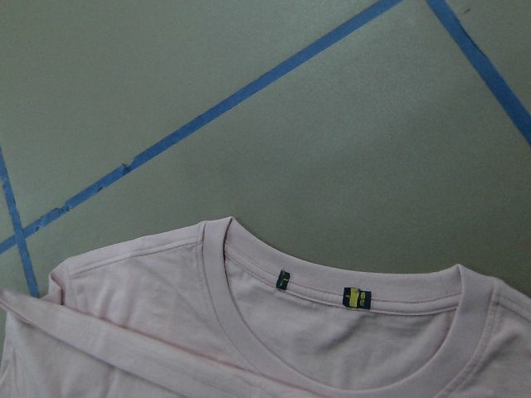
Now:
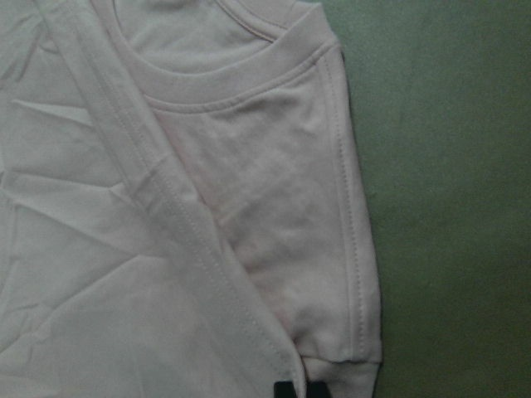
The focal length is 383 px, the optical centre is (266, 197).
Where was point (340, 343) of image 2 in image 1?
out of view
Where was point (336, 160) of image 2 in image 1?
out of view
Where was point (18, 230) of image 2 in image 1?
out of view
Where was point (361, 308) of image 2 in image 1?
out of view
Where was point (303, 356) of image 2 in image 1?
out of view
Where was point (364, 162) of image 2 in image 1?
out of view
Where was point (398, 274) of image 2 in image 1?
out of view
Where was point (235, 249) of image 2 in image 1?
out of view
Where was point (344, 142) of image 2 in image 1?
out of view
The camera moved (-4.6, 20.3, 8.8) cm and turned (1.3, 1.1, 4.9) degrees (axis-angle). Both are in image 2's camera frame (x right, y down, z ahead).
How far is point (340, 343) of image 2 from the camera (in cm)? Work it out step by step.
In image 1: out of view, so can't triangulate
Estimated depth: about 15.1 cm
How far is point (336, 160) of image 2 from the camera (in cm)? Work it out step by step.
In image 1: out of view, so can't triangulate
Estimated depth: about 16.4 cm
